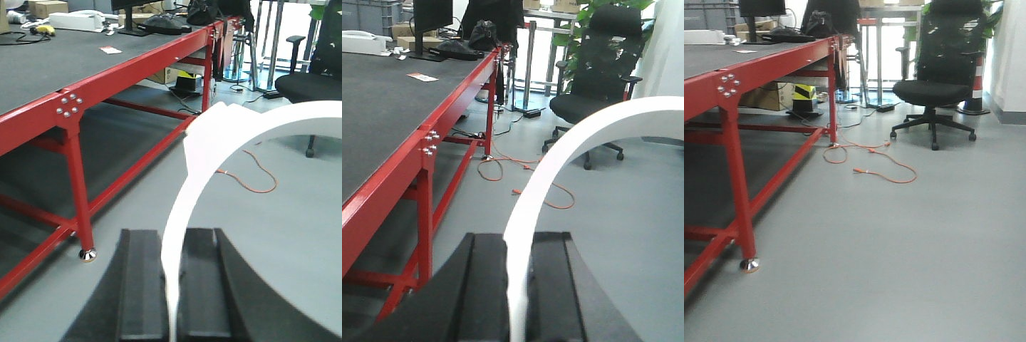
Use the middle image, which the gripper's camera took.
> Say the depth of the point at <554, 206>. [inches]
Approximately 81.1 inches.
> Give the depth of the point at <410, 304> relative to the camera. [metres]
0.080 metres.
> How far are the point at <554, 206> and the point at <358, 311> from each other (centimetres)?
That's roughly 114.3 centimetres.
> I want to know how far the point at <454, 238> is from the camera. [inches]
Depth: 68.7 inches.
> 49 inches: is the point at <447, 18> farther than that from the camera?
yes
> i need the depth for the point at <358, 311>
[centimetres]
Looks like 128.9 centimetres.
